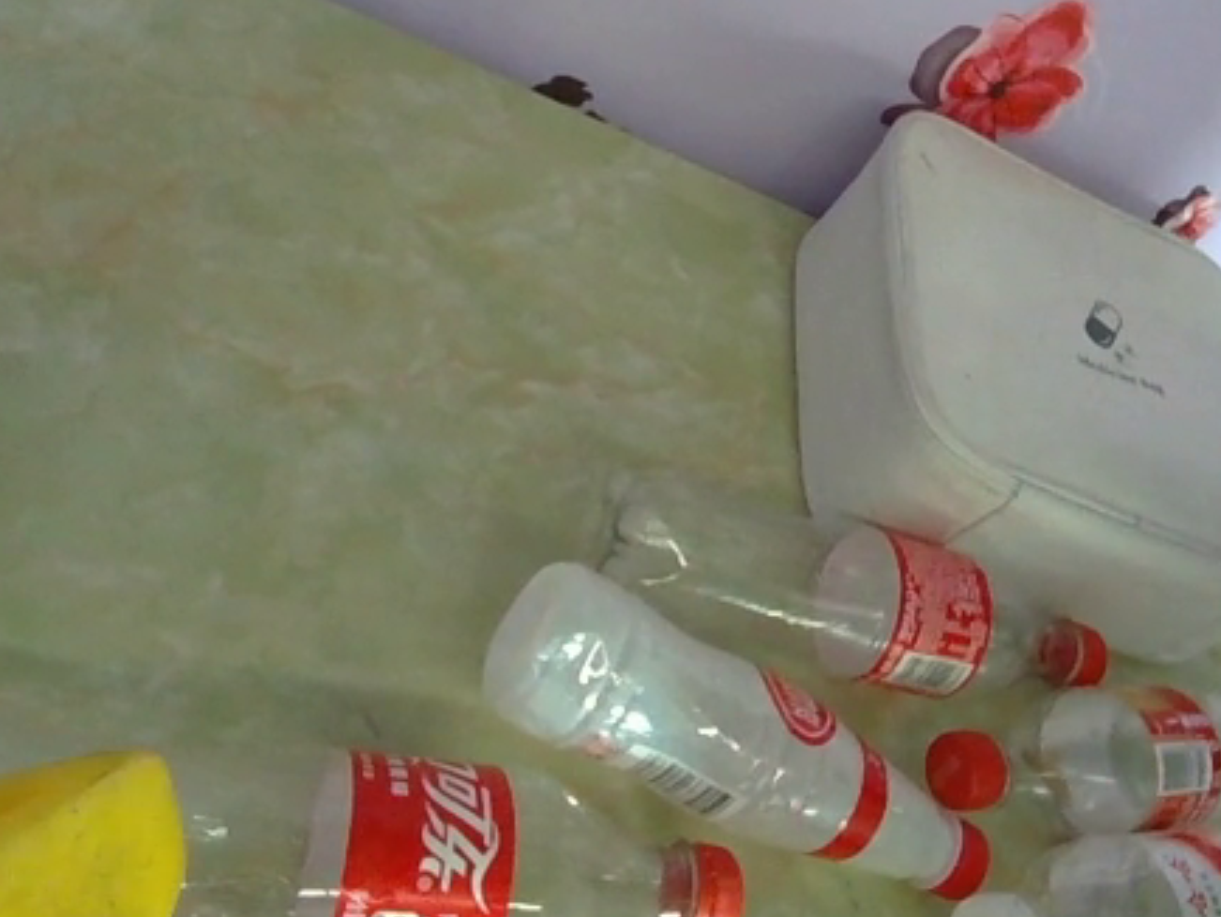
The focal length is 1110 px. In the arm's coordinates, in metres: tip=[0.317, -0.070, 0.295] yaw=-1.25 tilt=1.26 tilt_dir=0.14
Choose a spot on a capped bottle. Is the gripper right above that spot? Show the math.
Capped bottle: at (744, 729)
Going straight down, the gripper lands: below the picture
Gap right in the picture: about 0.135 m
Gap up in the picture: about 0.113 m
Picture right, in the arm's axes = (cos(yaw), sin(yaw)) = (cos(-1.25), sin(-1.25)) = (0.315, -0.949)
Picture up, in the arm's axes = (-sin(yaw), cos(yaw)) = (0.949, 0.315)
Move = gap right * picture right + gap up * picture up = 0.135 * (0.315, -0.949) + 0.113 * (0.949, 0.315) = (0.150, -0.093) m
Target = tip + move = (0.317, -0.070) + (0.150, -0.093) = (0.467, -0.163) m
Distance to move = sqrt(0.150^2 + (-0.093)^2) = 0.176 m
Lined up (within 0.02 m)? 0.176 >= 0.02, so no
